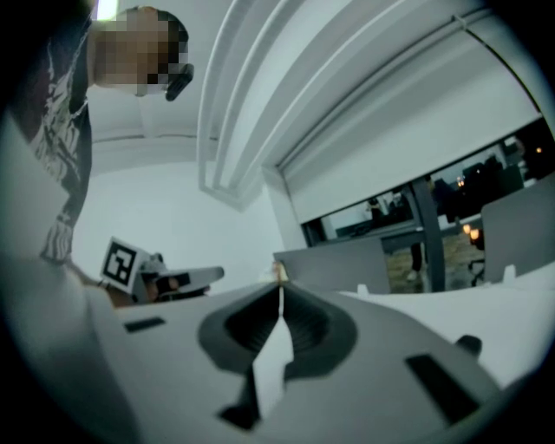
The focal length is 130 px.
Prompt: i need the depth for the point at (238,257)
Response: Approximately 158.9 cm.

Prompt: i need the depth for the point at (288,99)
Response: Approximately 70.8 cm.

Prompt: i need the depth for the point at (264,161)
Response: Approximately 112.1 cm.

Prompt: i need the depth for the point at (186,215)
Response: Approximately 140.5 cm.

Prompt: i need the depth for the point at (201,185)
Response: Approximately 150.8 cm.

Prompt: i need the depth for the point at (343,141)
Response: Approximately 69.3 cm.

